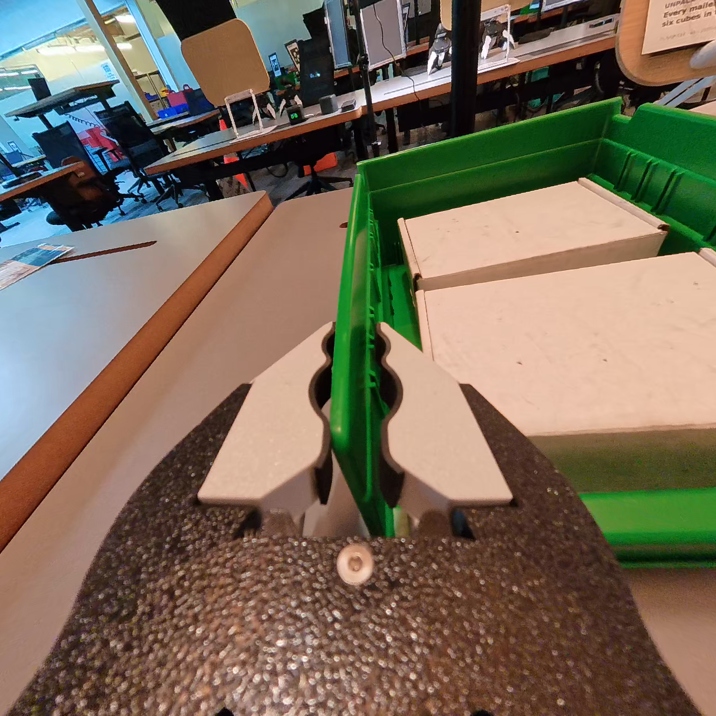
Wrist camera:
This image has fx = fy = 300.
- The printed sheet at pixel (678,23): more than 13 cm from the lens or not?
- Yep.
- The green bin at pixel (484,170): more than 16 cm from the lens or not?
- Yep.
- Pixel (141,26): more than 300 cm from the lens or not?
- Yep.
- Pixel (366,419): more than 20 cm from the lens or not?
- Nope.
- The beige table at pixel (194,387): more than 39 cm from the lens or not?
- Nope.
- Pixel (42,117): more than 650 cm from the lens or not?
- Nope.
